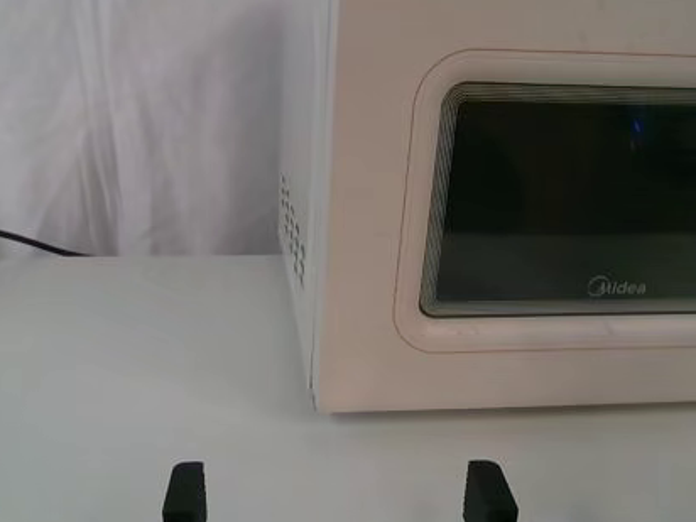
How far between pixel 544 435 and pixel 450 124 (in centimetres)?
18.9

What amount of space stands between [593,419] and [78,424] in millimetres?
300

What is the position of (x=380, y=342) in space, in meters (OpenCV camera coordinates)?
(0.017, 0.043, 0.363)

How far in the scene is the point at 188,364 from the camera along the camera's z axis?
439mm

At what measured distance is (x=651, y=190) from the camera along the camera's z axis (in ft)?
1.190

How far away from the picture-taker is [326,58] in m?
0.307

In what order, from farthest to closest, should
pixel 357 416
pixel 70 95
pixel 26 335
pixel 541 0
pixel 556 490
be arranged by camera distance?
pixel 70 95
pixel 26 335
pixel 357 416
pixel 556 490
pixel 541 0

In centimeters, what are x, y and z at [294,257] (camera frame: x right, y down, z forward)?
(-3.7, -0.2, 46.5)

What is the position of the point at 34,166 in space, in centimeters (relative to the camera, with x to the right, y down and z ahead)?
(-30.2, -9.1, 62.3)

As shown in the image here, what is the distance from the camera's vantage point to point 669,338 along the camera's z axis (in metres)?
0.394

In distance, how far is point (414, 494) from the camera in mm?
338

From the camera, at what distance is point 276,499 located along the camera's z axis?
327 millimetres

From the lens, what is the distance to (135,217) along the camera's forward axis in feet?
2.150

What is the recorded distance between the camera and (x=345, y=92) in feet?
1.009

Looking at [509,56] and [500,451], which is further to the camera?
[500,451]

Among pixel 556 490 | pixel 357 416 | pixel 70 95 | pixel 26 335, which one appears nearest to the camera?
pixel 556 490

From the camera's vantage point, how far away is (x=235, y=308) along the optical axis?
0.523m

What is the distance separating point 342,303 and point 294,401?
0.091 m

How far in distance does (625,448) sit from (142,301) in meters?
0.354

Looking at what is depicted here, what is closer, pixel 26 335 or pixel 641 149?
pixel 641 149

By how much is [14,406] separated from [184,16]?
1.248 feet

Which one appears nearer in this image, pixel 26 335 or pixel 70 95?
pixel 26 335

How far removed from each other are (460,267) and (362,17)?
0.138m
